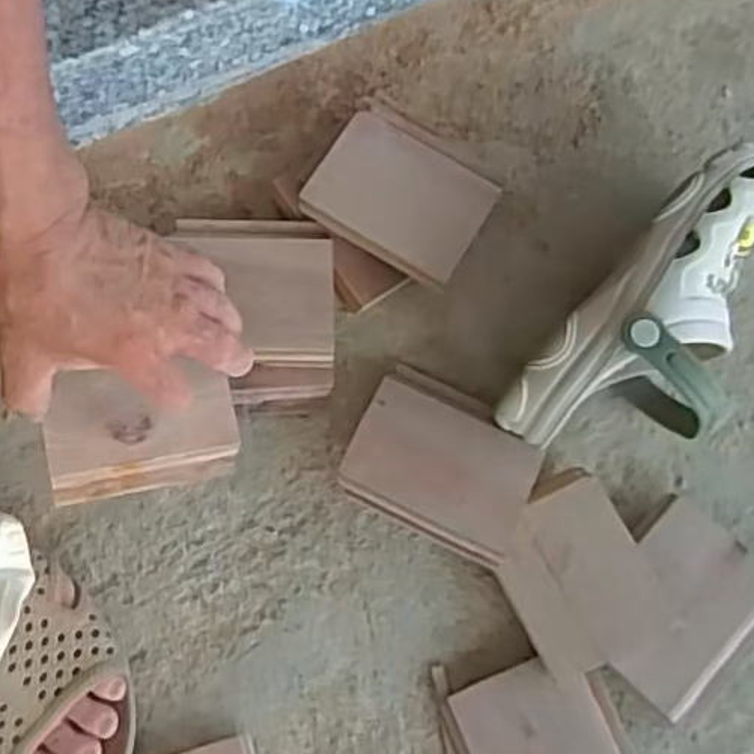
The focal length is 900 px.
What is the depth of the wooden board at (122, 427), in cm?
54.3
